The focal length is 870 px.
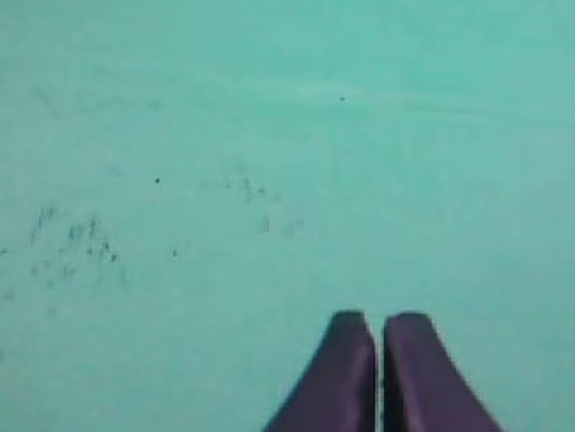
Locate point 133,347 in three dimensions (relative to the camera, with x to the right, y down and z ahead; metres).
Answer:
(-0.050, 0.043, 0.302)

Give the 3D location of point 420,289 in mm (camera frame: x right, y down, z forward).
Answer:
(47, 26, 309)

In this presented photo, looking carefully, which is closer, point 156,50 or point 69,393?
point 69,393

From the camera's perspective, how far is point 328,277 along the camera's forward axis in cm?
31.7

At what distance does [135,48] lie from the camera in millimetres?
440

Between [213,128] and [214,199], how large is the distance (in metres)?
0.047

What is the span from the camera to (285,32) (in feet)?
1.446

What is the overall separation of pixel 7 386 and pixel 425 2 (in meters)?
0.280

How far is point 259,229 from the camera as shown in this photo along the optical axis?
33.8 cm

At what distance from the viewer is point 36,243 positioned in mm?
344

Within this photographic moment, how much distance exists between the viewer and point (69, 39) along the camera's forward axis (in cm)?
45.0

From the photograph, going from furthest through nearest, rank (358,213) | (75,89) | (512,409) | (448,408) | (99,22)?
(99,22)
(75,89)
(358,213)
(512,409)
(448,408)

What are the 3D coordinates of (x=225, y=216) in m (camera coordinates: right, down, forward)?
(-0.024, 0.000, 0.345)

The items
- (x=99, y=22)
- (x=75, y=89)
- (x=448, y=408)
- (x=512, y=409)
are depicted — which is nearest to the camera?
(x=448, y=408)

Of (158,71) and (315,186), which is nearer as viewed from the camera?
(315,186)

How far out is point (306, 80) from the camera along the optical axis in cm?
40.8

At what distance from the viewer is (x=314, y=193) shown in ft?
1.148

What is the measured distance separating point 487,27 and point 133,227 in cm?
20.8

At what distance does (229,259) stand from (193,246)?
16mm

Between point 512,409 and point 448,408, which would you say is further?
point 512,409

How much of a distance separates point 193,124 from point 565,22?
0.647 feet

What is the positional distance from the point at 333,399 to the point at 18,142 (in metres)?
0.326

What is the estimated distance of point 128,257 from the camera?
0.334 m
